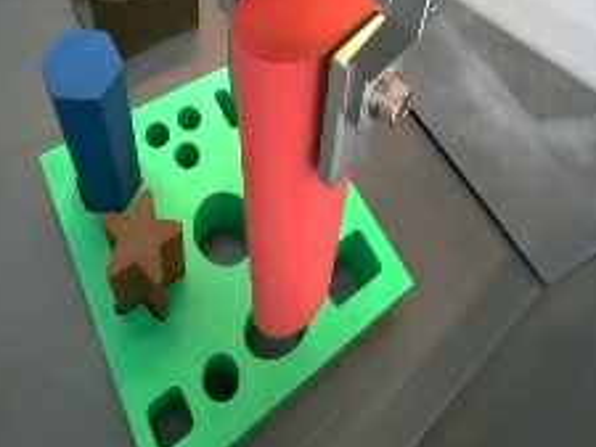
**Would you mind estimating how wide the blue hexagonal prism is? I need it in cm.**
4.1

